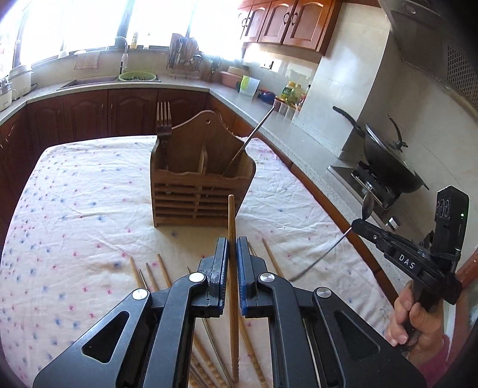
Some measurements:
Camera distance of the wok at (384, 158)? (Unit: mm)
~439 millimeters
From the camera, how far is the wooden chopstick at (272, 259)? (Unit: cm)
~31.1 centimeters
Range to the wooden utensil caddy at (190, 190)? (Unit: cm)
~26.1 centimeters
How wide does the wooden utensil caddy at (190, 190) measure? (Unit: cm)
~14.7 centimeters
